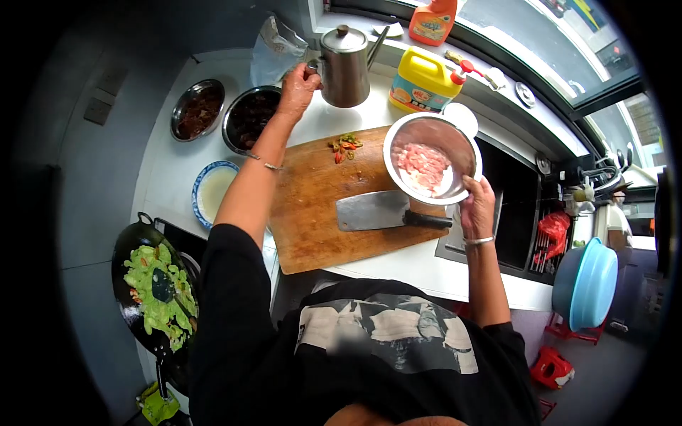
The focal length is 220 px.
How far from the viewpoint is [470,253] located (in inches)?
13.53

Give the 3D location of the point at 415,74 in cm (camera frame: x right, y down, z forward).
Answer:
(15.9, -31.3, 36.3)

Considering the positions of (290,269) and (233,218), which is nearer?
(233,218)

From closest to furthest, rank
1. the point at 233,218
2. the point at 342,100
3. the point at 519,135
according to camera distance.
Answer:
1. the point at 233,218
2. the point at 342,100
3. the point at 519,135

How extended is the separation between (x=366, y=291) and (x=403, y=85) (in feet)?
1.543

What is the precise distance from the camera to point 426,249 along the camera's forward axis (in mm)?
539

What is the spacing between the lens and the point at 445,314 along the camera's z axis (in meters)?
0.271

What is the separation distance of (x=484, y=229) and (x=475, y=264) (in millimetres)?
66

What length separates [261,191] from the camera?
31.0 cm

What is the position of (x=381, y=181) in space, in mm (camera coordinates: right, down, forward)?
(101, -101, 524)

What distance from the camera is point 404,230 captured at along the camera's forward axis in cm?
52.1

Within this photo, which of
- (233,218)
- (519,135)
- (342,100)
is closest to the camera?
(233,218)

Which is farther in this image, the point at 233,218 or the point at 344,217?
the point at 344,217

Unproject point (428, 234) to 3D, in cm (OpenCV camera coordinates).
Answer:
(22.8, 3.0, 53.2)

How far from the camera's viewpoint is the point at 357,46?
27.6 cm

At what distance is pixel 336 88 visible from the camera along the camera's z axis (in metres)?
0.395

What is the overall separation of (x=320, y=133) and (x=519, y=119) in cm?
62.7

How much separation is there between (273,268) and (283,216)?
14.0 centimetres

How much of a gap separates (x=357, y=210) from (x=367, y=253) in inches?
4.25

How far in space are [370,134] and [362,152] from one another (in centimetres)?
5.5

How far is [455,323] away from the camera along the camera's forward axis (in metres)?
0.252

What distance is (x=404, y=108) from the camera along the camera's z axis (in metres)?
0.510

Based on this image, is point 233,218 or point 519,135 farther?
point 519,135
